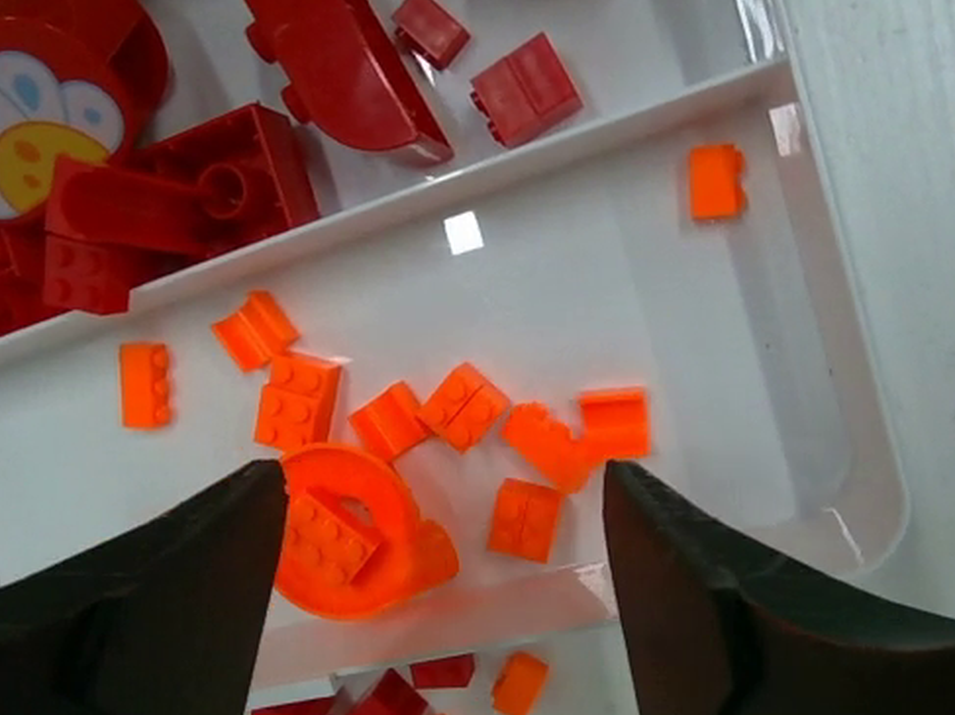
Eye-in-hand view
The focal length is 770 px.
To slide the small orange lego located at (142, 359) to the horizontal centre of the photo, which way should it move, left or right? -> right
Tap the small orange brick located at (522, 529) on its side nearest the small orange lego located at (142, 359). Does it scoot left or right as the camera sees it? -> right
Sweeping across the image from its right edge, which of the small orange brick located at (522, 529) or the white daisy would the gripper draw level with first? -> the small orange brick
With y pointing up, when moving the mouse from the white daisy to the small orange brick located at (522, 529), is the vertical offset positive or negative? -> negative
Picture a shutter sliding down over the image from the top. Which gets covered first: the white daisy or the small orange brick located at (522, 529)? -> the white daisy
